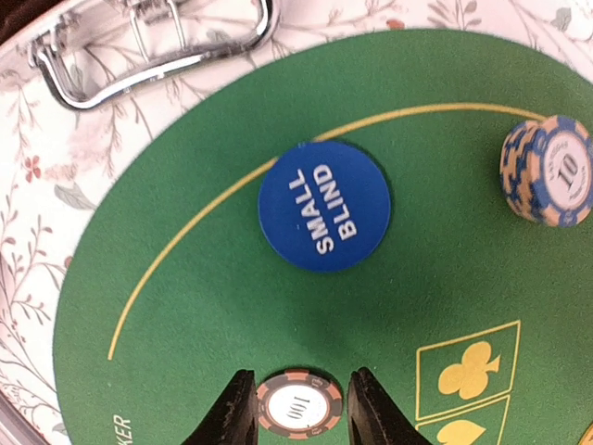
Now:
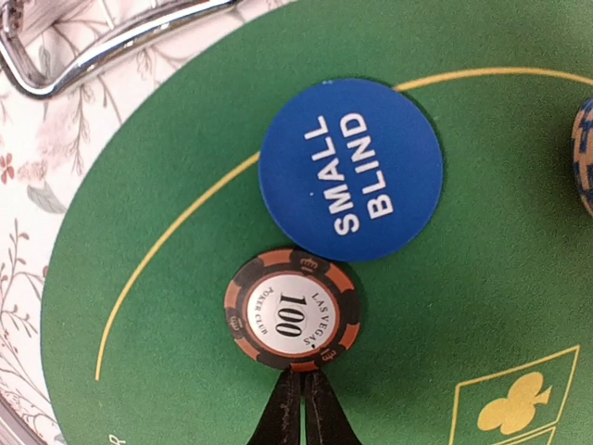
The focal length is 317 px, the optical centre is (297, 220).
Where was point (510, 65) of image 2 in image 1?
[452, 102]
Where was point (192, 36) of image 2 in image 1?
[213, 73]
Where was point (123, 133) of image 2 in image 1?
[154, 146]
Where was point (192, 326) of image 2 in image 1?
[204, 302]
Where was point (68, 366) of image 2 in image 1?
[80, 349]
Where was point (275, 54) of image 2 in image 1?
[278, 93]
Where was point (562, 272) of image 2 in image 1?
[497, 258]
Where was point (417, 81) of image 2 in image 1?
[380, 116]
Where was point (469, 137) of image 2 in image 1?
[418, 157]
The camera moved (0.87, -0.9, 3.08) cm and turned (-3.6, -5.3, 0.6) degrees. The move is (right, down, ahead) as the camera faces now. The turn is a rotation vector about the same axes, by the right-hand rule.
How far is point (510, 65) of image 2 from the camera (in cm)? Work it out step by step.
In image 1: (452, 102)
Lens distortion: too large to triangulate
Depth ≈ 7.2 cm
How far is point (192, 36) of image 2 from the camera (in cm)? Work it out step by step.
In image 1: (213, 73)
Lens distortion: too large to triangulate
Depth ≈ 8.2 cm
